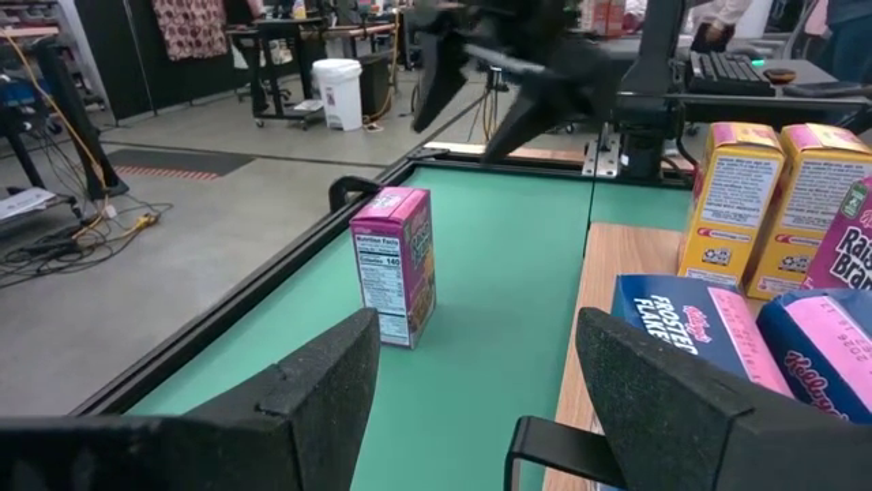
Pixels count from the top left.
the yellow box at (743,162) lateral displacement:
Right by 19.8 cm.
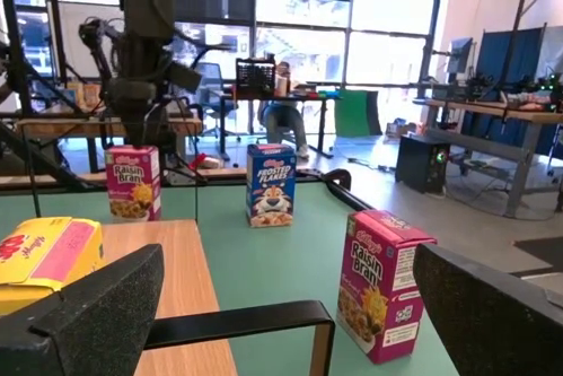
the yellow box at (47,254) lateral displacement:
Left by 10.1 cm.
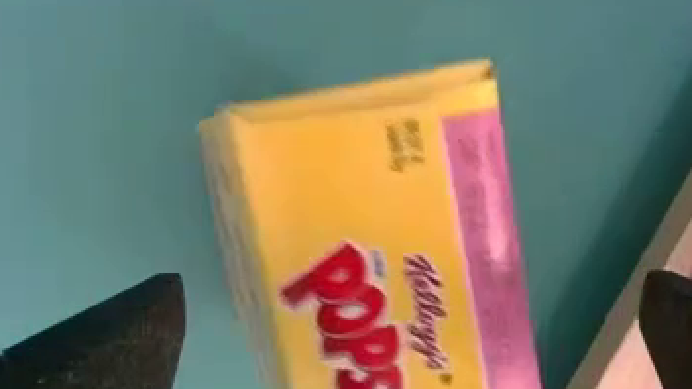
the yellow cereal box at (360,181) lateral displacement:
Left by 1.2 cm.
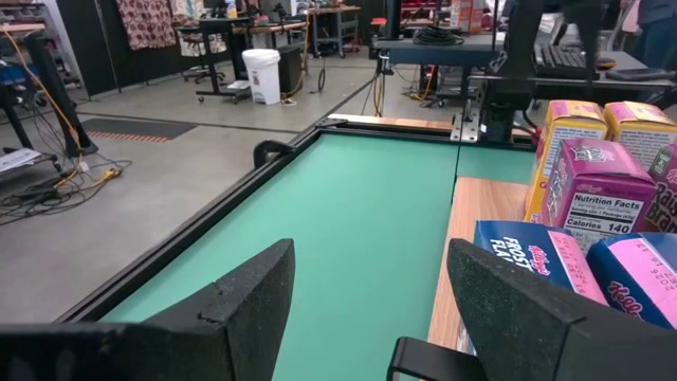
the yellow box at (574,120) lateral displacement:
Right by 19.4 cm.
